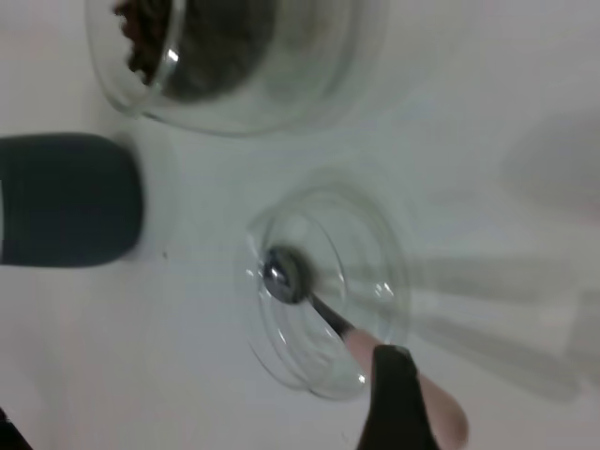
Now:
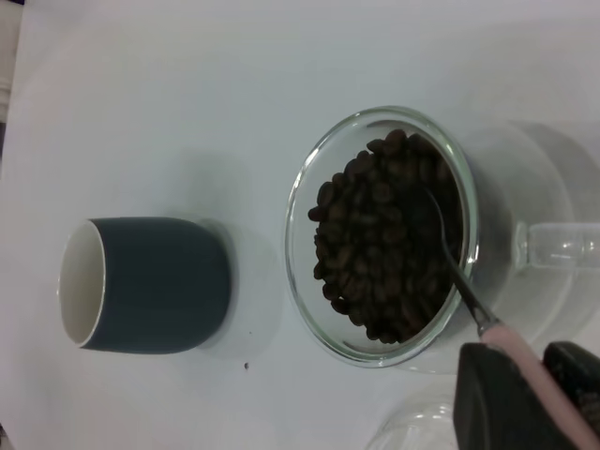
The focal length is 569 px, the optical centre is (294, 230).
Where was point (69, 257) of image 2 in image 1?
out of view
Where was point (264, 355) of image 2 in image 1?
[175, 236]
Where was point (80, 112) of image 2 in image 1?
[19, 96]
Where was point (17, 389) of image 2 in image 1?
[19, 383]
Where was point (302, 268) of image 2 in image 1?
[113, 68]
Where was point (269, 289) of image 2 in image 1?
[168, 171]
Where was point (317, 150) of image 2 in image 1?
out of view
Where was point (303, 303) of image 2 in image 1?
[113, 94]
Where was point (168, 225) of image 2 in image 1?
[68, 137]
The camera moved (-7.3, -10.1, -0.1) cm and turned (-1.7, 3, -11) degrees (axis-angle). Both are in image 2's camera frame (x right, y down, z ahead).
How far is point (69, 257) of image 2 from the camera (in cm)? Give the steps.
Match in image 1: out of view, so can't triangulate
Depth ≈ 38.7 cm
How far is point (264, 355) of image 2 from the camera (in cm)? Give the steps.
Match in image 1: (175, 236)
Lens distortion: small
Without the rotation = (175, 236) rotated by (1.7, -3, 11) degrees = (146, 193)
Disparity in y = 193 − 355 = -162 px
Pixels from centre = 193 − 230 = -37 px
Depth = (focal length × move down − pixels from centre × move ahead) / disparity = (569 × (-10.1) − (-37) × (-0.1)) / (-162) = (-5746.9 − 3.7) / (-162) = -5750.6 / (-162) = 35.5 cm
